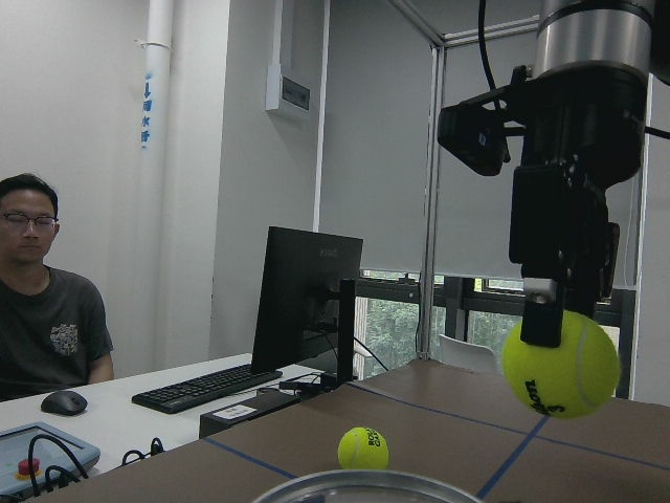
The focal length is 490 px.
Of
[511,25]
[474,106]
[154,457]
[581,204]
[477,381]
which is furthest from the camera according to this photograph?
[511,25]

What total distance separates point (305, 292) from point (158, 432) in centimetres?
43.7

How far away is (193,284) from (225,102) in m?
0.910

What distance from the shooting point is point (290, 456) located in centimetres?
71.3

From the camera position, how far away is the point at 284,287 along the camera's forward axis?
3.557 feet

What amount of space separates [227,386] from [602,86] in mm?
1210

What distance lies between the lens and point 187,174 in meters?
2.448

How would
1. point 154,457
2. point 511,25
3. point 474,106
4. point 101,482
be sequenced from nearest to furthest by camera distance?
point 474,106 → point 101,482 → point 154,457 → point 511,25

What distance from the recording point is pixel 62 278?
154.5cm

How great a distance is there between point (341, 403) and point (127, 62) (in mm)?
2272

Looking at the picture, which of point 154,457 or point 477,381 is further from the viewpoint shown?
point 477,381

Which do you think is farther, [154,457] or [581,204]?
[154,457]

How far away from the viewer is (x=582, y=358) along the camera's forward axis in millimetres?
288

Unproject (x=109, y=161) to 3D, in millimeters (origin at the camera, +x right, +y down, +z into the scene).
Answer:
(-1133, -460, 2439)

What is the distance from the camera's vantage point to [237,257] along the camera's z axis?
2487 millimetres

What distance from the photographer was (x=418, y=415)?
931mm

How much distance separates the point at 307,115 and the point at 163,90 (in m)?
0.815

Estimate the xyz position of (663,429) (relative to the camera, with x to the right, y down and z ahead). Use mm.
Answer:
(632, 338, 930)

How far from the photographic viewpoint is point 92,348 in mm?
1585

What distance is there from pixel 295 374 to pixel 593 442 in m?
0.887

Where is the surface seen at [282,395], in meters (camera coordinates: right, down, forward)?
(-0.122, 0.327, 1.118)

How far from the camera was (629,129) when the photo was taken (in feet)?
0.954

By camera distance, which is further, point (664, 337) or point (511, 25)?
point (664, 337)
